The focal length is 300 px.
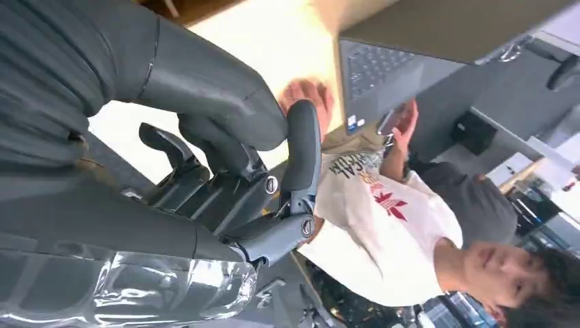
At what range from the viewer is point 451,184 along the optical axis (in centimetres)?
166.7

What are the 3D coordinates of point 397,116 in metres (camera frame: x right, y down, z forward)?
(0.302, -0.142, 0.838)

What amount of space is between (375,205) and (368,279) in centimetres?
20.7

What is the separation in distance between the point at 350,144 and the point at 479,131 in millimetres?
2025

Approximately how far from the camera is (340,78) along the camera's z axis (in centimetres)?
53.3

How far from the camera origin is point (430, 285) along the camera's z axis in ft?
2.469

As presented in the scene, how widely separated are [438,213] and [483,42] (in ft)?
2.361

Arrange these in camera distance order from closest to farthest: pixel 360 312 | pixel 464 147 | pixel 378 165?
1. pixel 378 165
2. pixel 360 312
3. pixel 464 147

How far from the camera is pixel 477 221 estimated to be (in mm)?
1537

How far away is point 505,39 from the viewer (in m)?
0.266

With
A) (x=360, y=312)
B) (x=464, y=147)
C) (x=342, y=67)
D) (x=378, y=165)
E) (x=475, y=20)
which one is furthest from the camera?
(x=464, y=147)

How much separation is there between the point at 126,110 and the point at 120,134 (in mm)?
41

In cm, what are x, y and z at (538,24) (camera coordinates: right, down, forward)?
(22.2, -12.7, 26.3)

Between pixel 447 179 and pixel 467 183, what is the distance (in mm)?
102

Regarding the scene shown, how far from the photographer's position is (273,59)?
1.434 ft

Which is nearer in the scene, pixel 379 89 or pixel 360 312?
pixel 379 89

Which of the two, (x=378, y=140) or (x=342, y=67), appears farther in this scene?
(x=378, y=140)

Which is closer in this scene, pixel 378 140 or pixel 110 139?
pixel 110 139

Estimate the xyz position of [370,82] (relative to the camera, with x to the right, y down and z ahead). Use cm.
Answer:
(15.3, -16.1, 56.5)

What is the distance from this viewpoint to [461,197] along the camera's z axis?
1604 millimetres

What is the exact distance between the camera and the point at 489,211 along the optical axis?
153.8 cm

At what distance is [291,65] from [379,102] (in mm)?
251

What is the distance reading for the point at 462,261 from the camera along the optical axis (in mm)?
730
